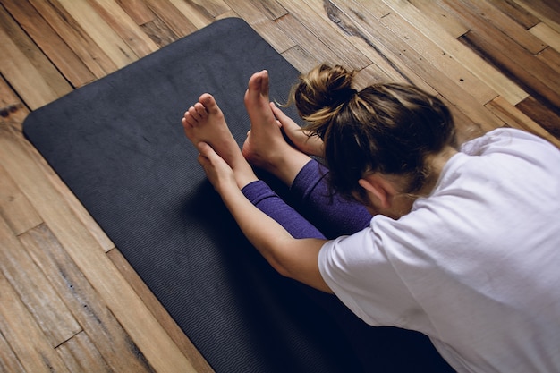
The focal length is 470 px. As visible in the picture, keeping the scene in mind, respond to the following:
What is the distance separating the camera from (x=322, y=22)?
167 cm

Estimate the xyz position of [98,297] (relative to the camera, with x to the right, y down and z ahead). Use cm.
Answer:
(-42, 26, 108)

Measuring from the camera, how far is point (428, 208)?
0.68 m

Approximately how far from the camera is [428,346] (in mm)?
837

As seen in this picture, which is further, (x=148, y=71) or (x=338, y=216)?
(x=148, y=71)

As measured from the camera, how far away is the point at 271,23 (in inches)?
63.9

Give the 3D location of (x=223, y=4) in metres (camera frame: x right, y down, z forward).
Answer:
(-0.20, -0.64, 1.64)

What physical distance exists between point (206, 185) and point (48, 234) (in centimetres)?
40

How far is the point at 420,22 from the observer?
1.71 meters

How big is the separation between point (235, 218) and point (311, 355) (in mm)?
347

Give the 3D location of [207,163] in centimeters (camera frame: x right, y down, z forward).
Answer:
(-18, -6, 117)

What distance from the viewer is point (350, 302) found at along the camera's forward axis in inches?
29.7

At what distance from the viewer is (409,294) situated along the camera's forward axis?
668mm

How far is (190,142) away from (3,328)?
63 centimetres

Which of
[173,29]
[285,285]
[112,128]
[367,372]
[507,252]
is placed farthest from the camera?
[173,29]

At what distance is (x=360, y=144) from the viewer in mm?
732

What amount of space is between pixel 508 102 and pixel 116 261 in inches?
51.6

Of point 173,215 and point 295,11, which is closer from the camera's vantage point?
point 173,215

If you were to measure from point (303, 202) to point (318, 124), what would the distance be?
13.0 inches

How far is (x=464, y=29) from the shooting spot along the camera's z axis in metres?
1.71

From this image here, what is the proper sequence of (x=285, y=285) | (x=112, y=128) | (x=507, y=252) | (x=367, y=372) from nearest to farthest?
1. (x=507, y=252)
2. (x=367, y=372)
3. (x=285, y=285)
4. (x=112, y=128)

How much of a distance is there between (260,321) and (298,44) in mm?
961
